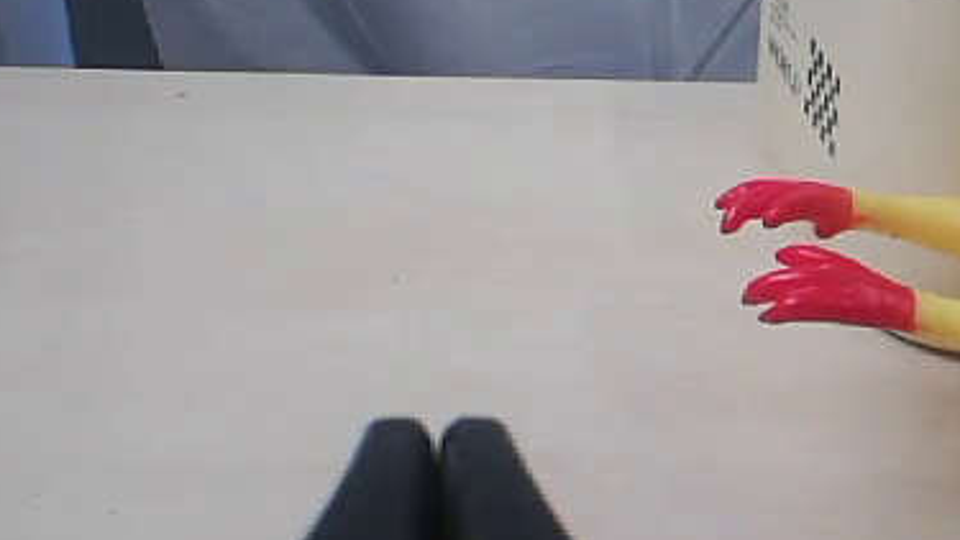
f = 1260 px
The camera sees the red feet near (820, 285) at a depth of 35.4 cm.
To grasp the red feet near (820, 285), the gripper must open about 2.0 cm.
